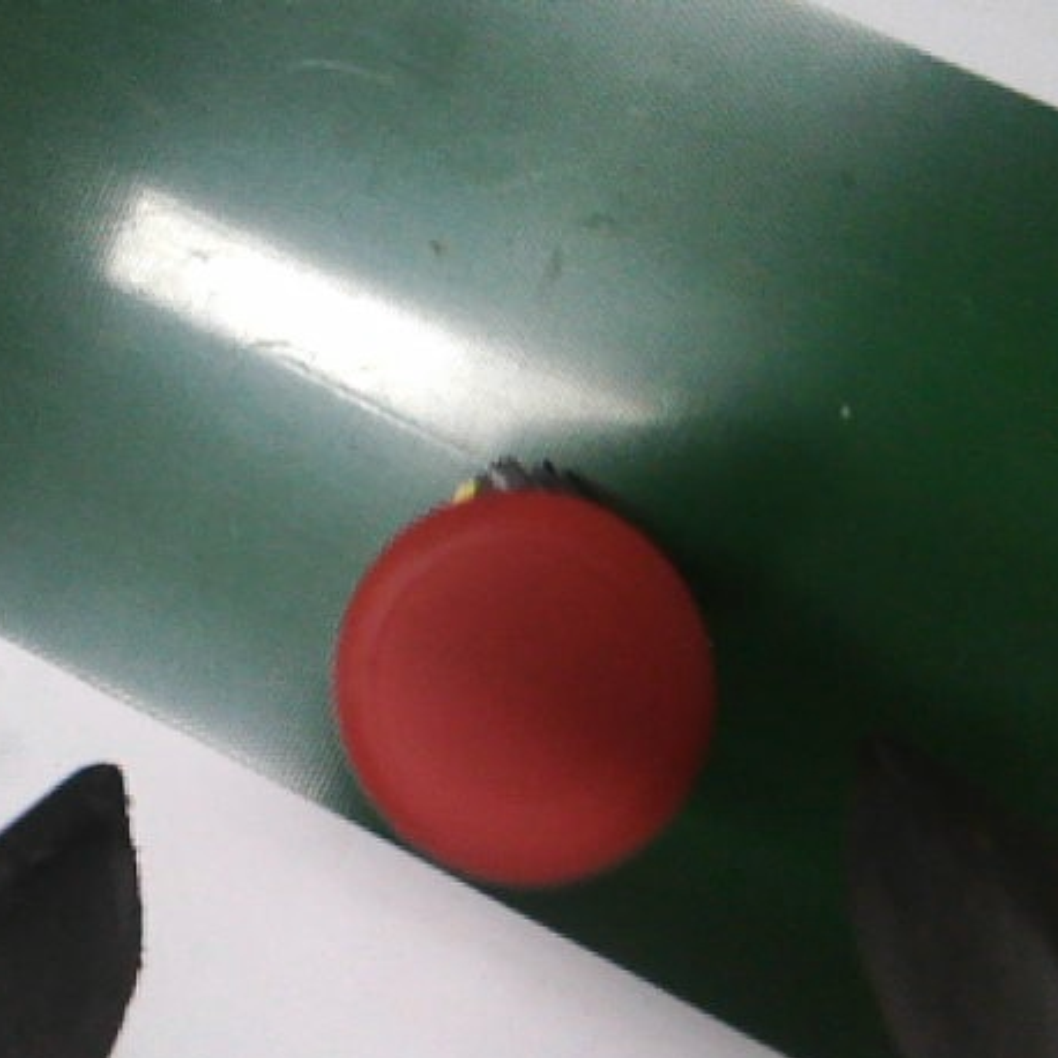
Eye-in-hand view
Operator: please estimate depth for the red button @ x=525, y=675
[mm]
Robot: 129
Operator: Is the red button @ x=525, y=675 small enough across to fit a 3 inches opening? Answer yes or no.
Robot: Yes.
